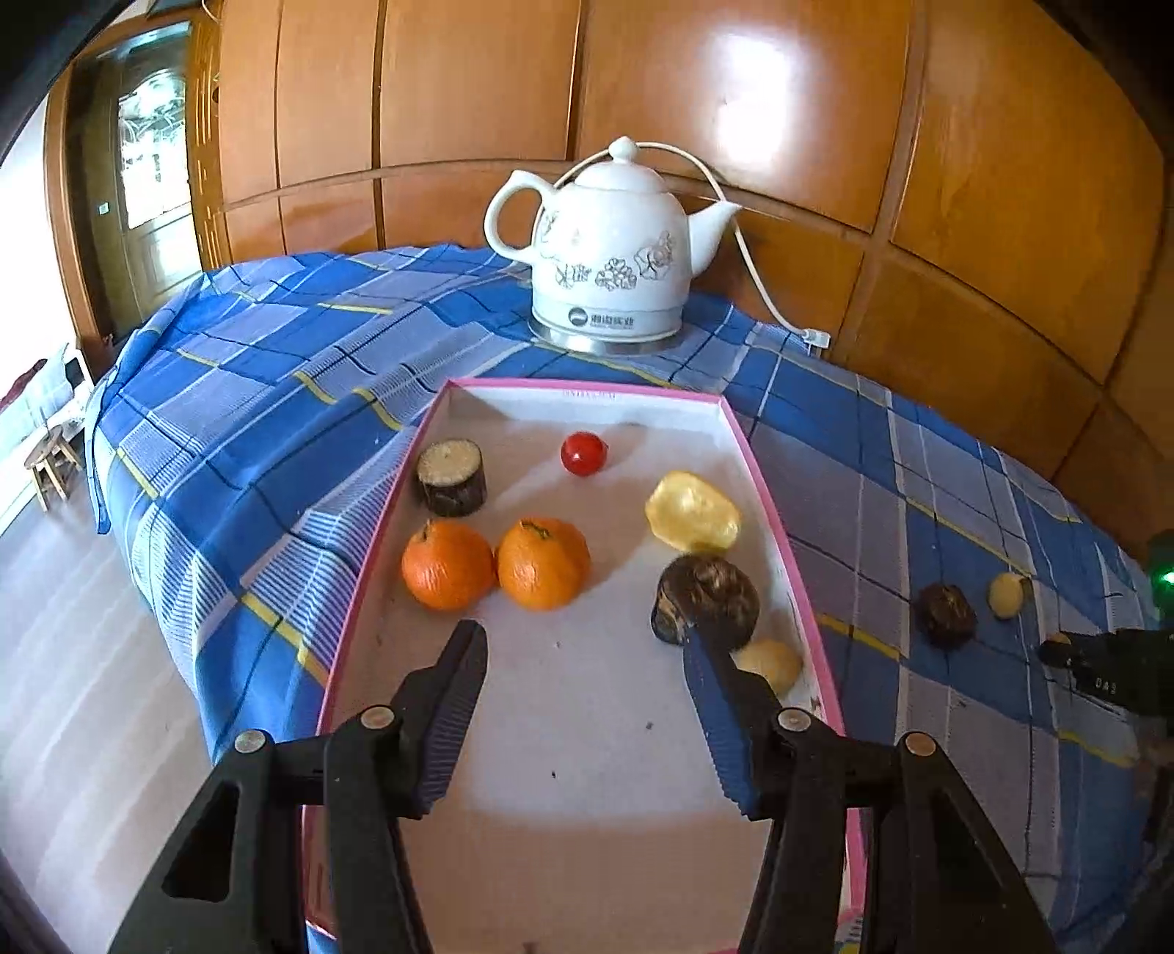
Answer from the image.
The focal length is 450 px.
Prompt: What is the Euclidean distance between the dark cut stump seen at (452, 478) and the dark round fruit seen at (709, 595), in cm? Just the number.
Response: 13.4

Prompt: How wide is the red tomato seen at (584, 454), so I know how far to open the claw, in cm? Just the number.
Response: 2.7

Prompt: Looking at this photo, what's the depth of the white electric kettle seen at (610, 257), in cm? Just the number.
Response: 32.5

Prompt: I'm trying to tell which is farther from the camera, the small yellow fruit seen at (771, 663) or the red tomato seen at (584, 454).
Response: red tomato

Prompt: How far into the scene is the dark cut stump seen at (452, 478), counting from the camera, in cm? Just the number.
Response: 21.9

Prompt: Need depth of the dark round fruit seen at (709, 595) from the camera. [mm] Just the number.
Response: 180

